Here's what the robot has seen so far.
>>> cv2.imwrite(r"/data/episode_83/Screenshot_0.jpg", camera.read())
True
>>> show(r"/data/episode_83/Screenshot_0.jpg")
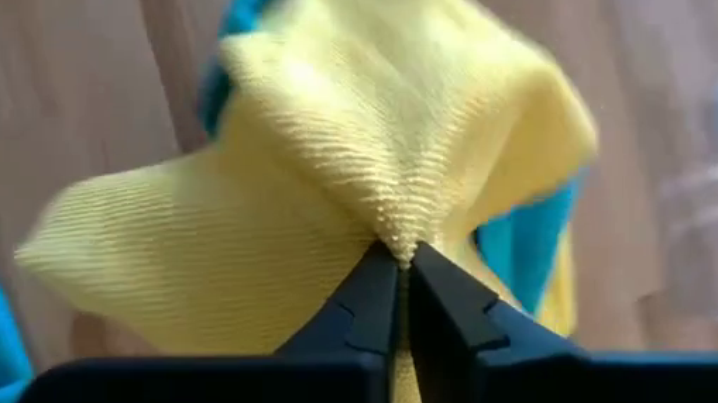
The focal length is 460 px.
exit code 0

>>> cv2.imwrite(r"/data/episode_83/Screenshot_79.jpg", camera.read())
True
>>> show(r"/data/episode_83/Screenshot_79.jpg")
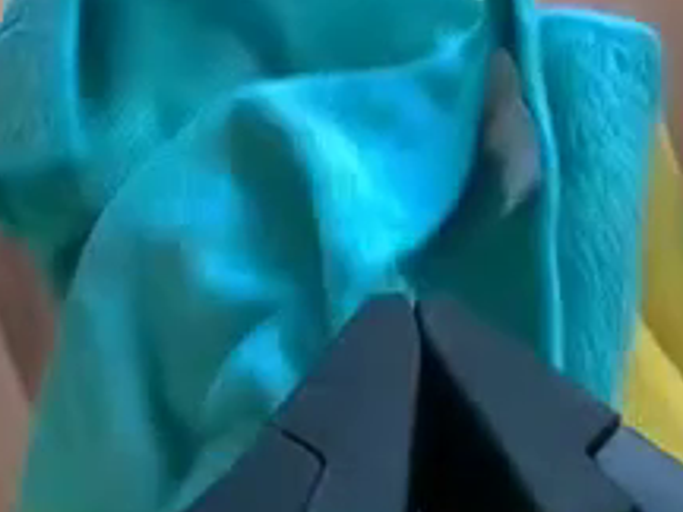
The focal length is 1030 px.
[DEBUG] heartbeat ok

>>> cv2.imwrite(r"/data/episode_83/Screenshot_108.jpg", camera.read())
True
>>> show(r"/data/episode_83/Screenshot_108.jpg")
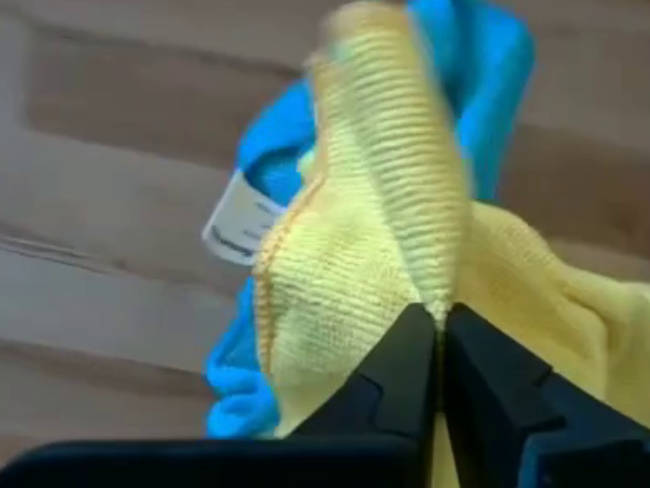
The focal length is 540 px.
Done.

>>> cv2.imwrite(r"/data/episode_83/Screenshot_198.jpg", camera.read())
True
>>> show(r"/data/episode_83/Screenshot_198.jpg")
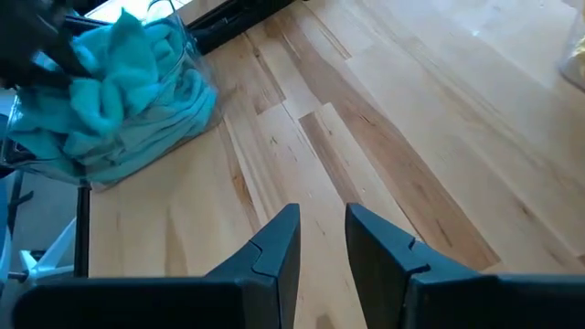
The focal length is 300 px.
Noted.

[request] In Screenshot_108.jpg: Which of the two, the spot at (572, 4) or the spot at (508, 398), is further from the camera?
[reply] spot at (572, 4)
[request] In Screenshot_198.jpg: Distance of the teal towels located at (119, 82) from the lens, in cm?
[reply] 31.8
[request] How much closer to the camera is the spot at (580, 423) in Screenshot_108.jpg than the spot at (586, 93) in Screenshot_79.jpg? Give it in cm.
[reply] 17.7
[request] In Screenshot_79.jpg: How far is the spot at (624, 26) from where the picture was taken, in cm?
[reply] 24.5
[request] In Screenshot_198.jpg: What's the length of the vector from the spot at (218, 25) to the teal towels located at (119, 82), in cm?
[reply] 21.8
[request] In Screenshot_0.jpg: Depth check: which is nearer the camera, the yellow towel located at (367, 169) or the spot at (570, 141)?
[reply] yellow towel located at (367, 169)
